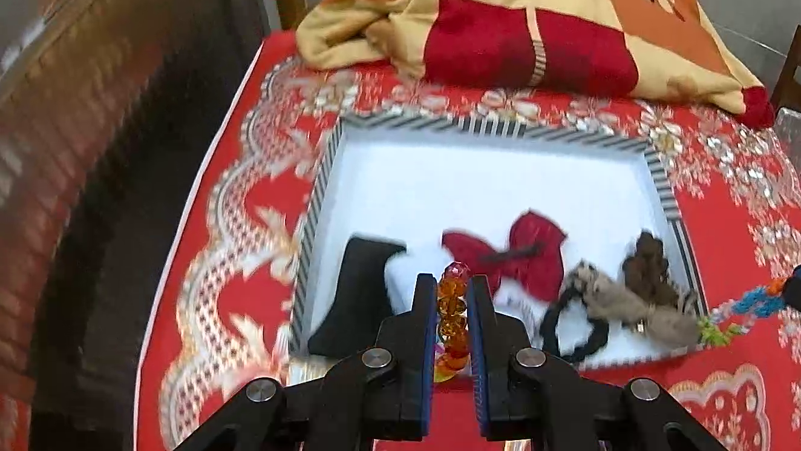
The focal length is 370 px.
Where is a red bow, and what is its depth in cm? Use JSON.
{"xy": [532, 257], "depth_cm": 29.2}
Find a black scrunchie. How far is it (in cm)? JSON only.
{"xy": [596, 342], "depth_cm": 25.8}
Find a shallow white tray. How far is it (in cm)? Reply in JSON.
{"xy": [401, 178], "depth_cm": 34.3}
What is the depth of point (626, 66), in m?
0.420
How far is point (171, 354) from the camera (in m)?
0.226
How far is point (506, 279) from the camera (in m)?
0.293
